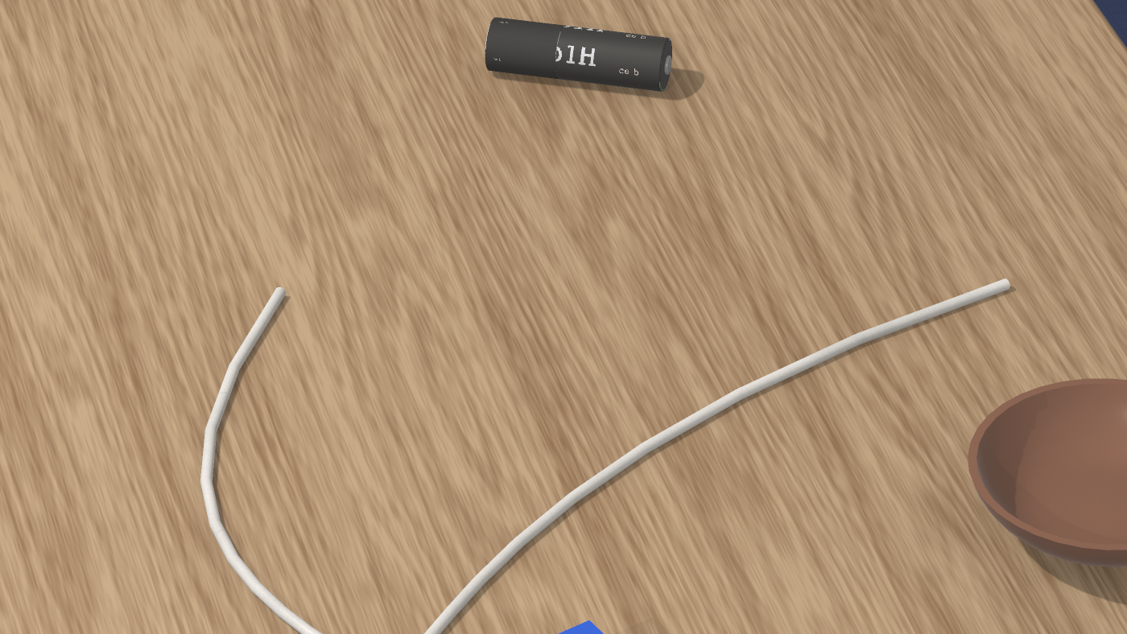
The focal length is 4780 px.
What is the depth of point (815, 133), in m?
1.822
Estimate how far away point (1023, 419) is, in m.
1.643
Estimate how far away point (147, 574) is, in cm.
161.6
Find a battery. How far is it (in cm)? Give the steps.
Position in the image: (579, 54)
Opposite edges: (485, 42), (671, 65)
Span in pixels = sqrt((671 - 485)^2 + (65 - 42)^2) = 187 px
Physical span ≈ 7.3 cm
Distance = focal length * physical span / span in pixels = 4780 * 7.3 / 187 = 186.6 cm
